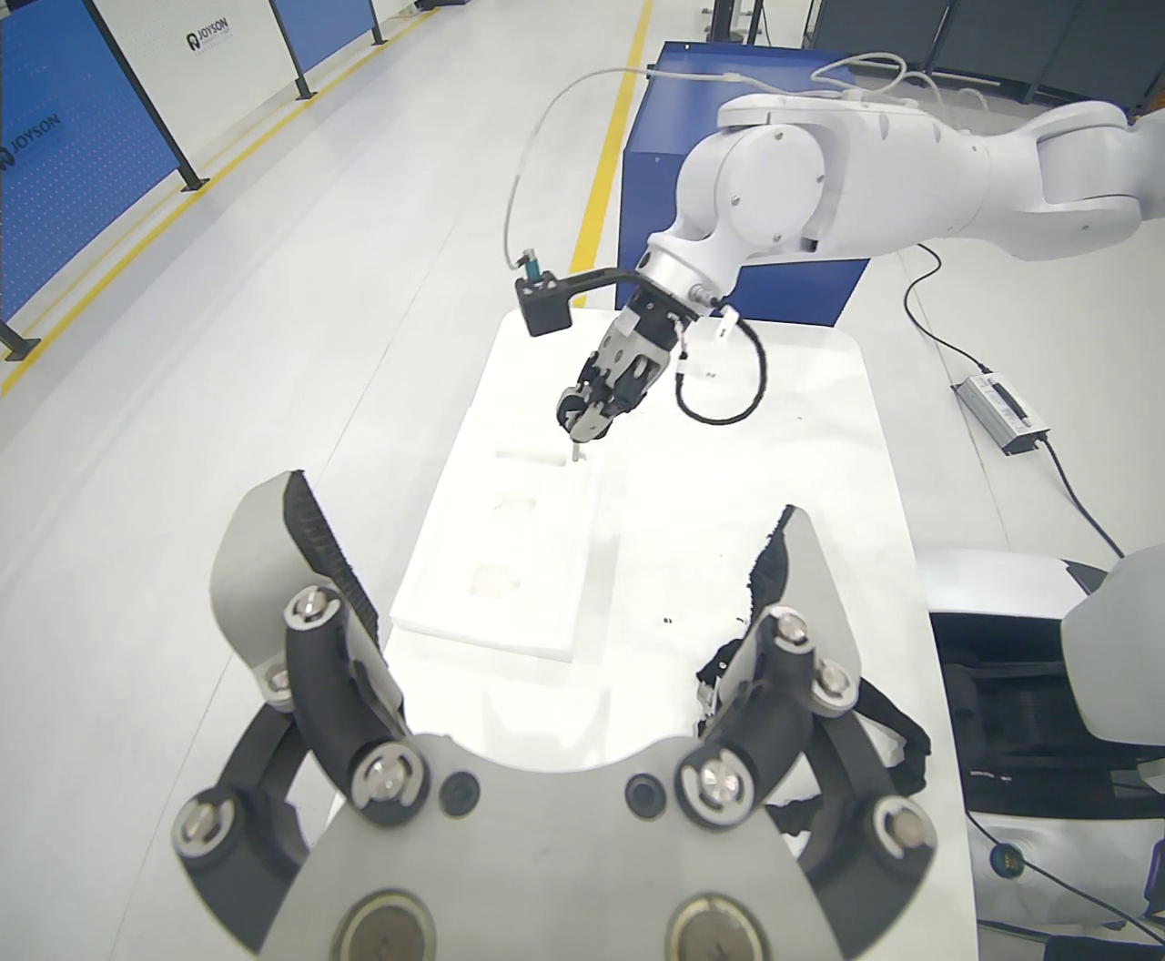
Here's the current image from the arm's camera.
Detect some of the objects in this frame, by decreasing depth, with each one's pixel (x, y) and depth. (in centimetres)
- silver power adapter: [1009, 420]; 123.2 cm
- blue partition panel: [673, 116]; 70.2 cm
- white foam tray: [499, 558]; 50.6 cm

